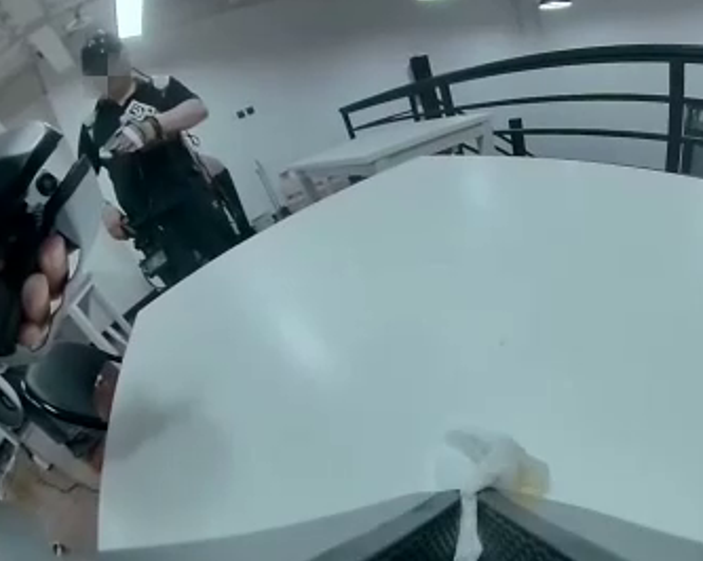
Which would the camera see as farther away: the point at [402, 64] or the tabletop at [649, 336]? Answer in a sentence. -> Out of the point at [402, 64] and the tabletop at [649, 336], the one further from the camera is the point at [402, 64].
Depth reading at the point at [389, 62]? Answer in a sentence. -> Seen from the camera, the point at [389, 62] lies at a depth of 4.103 m.
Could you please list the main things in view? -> White tables, crumpled tissue, black railing, person, stool, hand holding a dark device, gripper
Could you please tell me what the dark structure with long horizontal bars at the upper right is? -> A black railing
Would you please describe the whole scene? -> A large white table fills most of the view, with a crumpled, whitish piece of material near the gripper at the bottom edge. A person in dark clothing and a cap stands at the upper left, and a hand holding a dark device is visible at the left edge. Behind the table are another pale table, a black railing and a plain light wall.
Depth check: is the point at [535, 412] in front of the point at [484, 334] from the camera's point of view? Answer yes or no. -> yes
